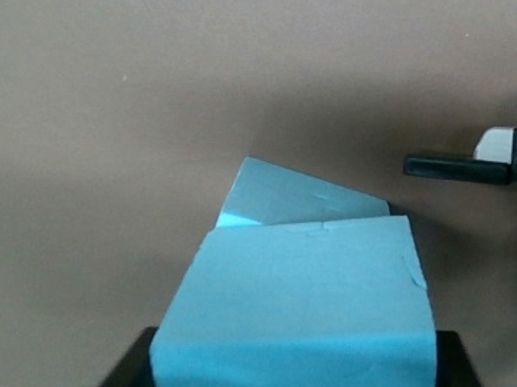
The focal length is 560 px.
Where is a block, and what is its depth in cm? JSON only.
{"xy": [293, 351], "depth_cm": 11.8}
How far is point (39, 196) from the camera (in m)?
0.237
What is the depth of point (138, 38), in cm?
22.0
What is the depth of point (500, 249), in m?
0.245
